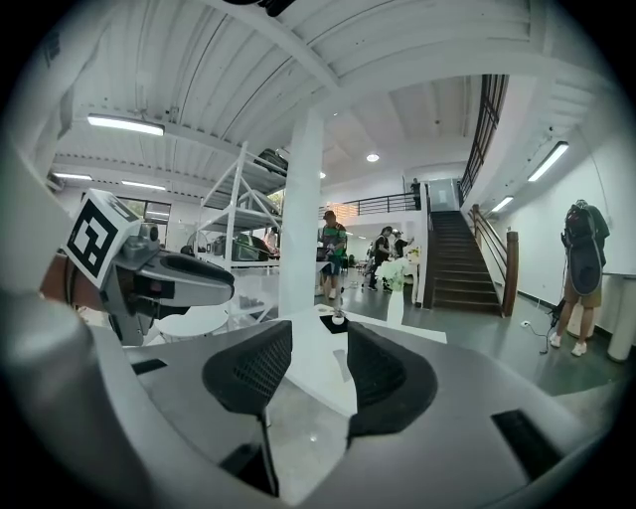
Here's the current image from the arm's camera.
Can you tell how far the shelving rack at column 244, row 215 is from the camera?
Answer:
It's 1.24 meters away.
I want the one farther from the camera, the staircase at column 452, row 263 or the spot at column 197, row 254.
Answer:
Looks like the staircase at column 452, row 263.
How far is the spot at column 448, row 322 from where the picture was taken?
Answer:
1.54 meters, roughly.
Report the depth value at the spot at column 353, row 118.
Answer:
3.69 meters.
